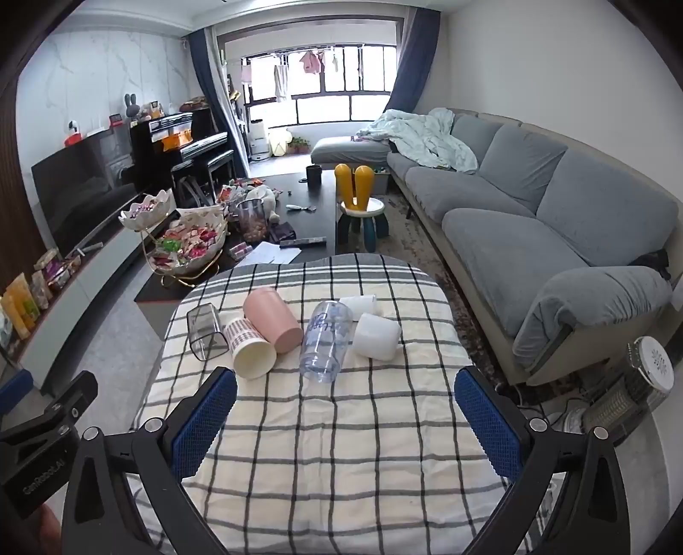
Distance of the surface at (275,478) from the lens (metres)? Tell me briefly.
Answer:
Looks like 0.27 meters.
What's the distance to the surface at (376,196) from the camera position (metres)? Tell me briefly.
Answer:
Looks like 2.25 meters.
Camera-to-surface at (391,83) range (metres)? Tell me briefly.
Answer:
The depth is 3.44 meters.
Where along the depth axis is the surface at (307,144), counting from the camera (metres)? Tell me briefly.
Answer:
It's about 4.08 meters away.
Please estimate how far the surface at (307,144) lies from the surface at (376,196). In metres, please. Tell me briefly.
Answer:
Looks like 2.72 meters.
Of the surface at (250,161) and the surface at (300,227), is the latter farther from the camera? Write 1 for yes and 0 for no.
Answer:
0
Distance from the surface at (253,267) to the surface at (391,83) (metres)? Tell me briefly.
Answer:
approx 4.70 meters
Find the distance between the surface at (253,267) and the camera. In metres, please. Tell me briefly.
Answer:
0.61 meters or so.
